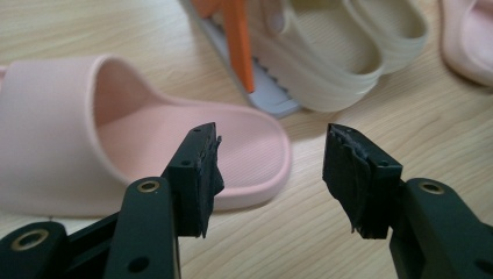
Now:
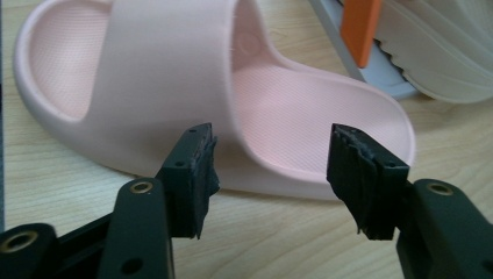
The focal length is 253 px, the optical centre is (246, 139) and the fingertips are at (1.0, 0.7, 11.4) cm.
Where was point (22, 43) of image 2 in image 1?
out of view
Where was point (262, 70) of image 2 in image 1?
[153, 110]
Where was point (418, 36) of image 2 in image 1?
[286, 63]
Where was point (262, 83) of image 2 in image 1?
[153, 121]
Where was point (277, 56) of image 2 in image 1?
[164, 96]
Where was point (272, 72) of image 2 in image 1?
[162, 111]
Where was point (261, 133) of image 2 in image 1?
[151, 164]
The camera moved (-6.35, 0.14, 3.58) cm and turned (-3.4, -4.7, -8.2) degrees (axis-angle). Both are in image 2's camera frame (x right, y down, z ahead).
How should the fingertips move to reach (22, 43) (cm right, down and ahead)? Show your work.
Same point in image 1: out of view, so can't triangulate
Depth by eye ~ 13.9 cm
Right of the camera = (x - centre x) * depth / focal length = (22 - 246) * 13.9 / 253 = -12.3 cm
Down from the camera = (y - centre y) * depth / focal length = (43 - 139) * 13.9 / 253 = -5.3 cm
From the fingertips = (right, down, depth) - fingertips = (-12.3, -5.3, 13.9) - (1.0, 0.7, 11.4) = (-13.3, -6.0, 2.5) cm
If I closed now, would that point be between the fingertips? no
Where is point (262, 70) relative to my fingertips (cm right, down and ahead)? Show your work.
Same point in image 1: (153, 110)
Lens distortion: small
Corrected for the turn = (153, 110) rotated by (3.4, 4.7, 8.2) degrees = (181, 84)
Disparity in x = 181 - 262 = -81 px
Pixels from centre = 181 - 246 = -65 px
Depth = (focal length * move right - pixels from centre * move ahead) / disparity = (253 * (-6.35) - (-65) * 3.58) / (-81) = (-1606.55 - (-232.7)) / (-81) = -1373.85 / (-81) = 17.0 cm
Right of the camera = (x - centre x) * depth / focal length = (262 - 246) * 17.0 / 253 = 1.1 cm
Down from the camera = (y - centre y) * depth / focal length = (70 - 139) * 17.0 / 253 = -4.6 cm
From the fingertips = (right, down, depth) - fingertips = (1.1, -4.6, 17.0) - (1.0, 0.7, 11.4) = (0.1, -5.3, 5.6) cm
If I closed now, would that point be between the fingertips? no
